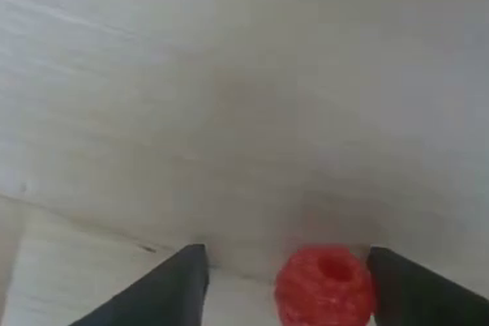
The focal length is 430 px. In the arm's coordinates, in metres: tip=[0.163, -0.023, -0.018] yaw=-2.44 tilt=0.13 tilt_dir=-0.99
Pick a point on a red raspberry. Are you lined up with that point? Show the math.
Red raspberry: at (326, 301)
Going straight down, the gripper lands at: (295, 266)
Gap right in the image ≈ 0.003 m
Gap up in the image ≈ 0.001 m
Image right, in the arm's axes = (cos(yaw), sin(yaw)) = (cos(-2.44), sin(-2.44)) = (-0.764, -0.645)
Image up, in the arm's axes = (-sin(yaw), cos(yaw)) = (0.645, -0.764)
Move = gap right × image right + gap up × image up = 0.003 × (-0.764, -0.645) + 0.001 × (0.645, -0.764) = (-0.002, -0.003) m
New position = tip + move = (0.163, -0.023) + (-0.002, -0.003) = (0.161, -0.026) m
Distance to move = √((-0.002)² + (-0.003)²) = 0.004 m
Lined up (within 0.02 m)? 0.004 < 0.02, so yes
